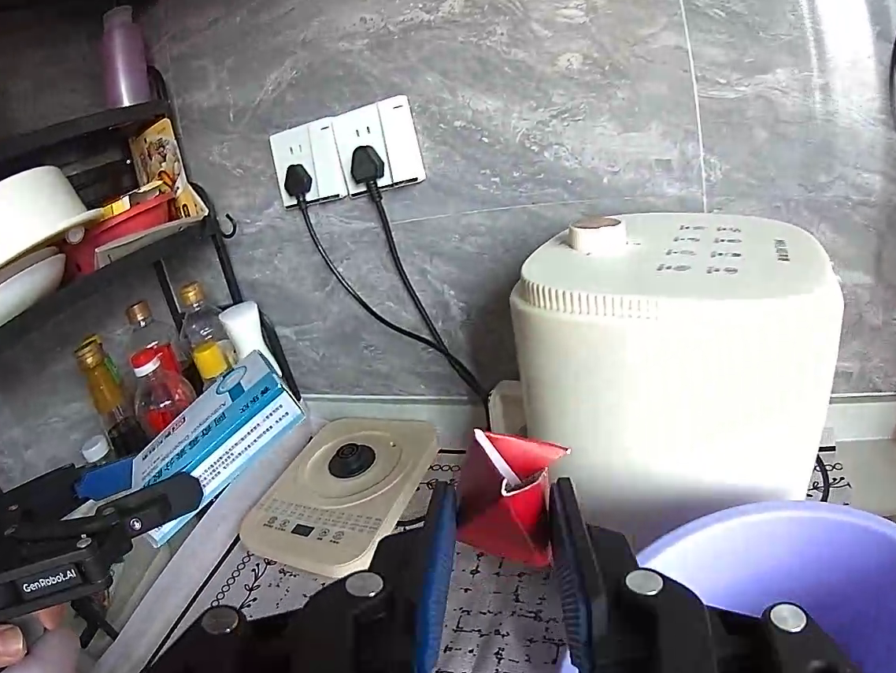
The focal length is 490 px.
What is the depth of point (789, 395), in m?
0.210
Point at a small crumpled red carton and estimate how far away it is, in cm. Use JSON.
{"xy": [511, 499], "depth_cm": 11.5}
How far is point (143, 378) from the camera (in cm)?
42.9
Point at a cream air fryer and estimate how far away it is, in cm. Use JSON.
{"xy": [680, 365], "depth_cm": 21.9}
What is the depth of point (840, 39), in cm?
26.8
